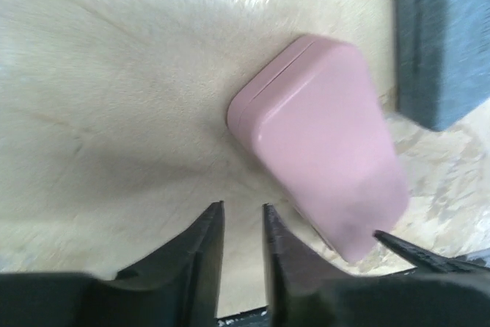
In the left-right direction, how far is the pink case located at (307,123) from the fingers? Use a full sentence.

To be in line with the pink case located at (307,123), the fingertips should slide 3.1 centimetres right.

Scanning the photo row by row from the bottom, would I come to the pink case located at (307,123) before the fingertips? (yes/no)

No.

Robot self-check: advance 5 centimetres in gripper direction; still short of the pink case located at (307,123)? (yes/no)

No

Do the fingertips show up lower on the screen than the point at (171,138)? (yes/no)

Yes.

